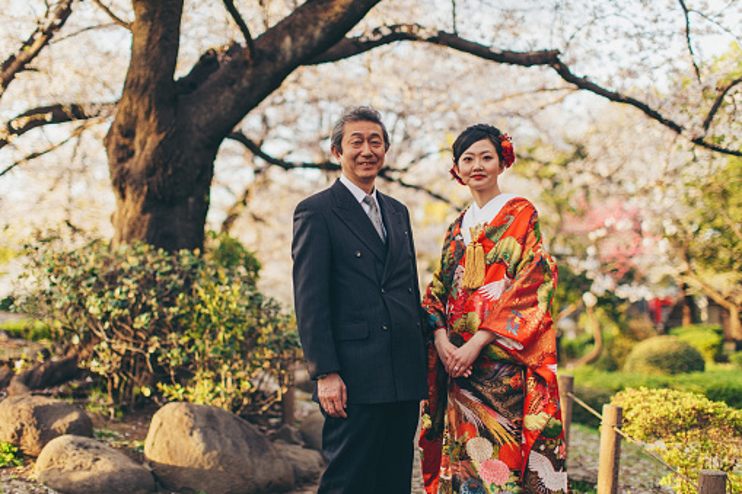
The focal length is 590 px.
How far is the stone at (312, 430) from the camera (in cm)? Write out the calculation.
Edges: (317, 409), (314, 449)
Physical size ≈ 36.6 cm
Size in the image = √((317 − 314)² + (449 − 409)²) = 40 px
Distance from the camera = focal length × physical size ÷ size in the image = 590 × 36.6 ÷ 40 = 539.9 cm
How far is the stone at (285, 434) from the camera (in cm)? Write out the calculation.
Edges: (270, 435), (302, 440)
Physical size ≈ 28.5 cm
Size in the image = √((302 − 270)² + (440 − 435)²) = 32 px
Distance from the camera = focal length × physical size ÷ size in the image = 590 × 28.5 ÷ 32 = 525.5 cm
